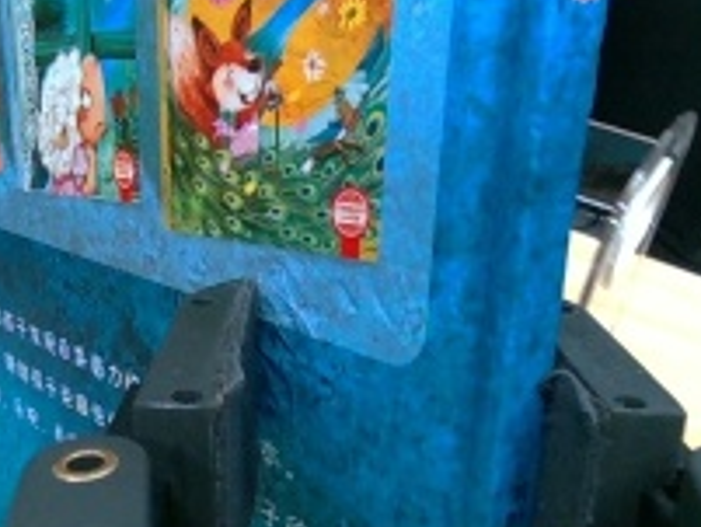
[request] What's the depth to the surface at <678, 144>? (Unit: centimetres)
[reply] Estimated at 32.9 cm.
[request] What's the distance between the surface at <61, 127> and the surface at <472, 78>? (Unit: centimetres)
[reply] Straight line: 8.3 cm.
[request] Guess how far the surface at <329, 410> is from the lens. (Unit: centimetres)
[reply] About 9.3 cm from the camera.
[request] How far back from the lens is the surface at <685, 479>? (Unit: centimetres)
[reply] Depth: 7.2 cm.
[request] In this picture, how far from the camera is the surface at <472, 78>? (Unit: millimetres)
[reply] Maybe 76 mm.
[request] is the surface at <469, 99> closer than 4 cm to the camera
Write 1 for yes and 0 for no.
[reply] 0
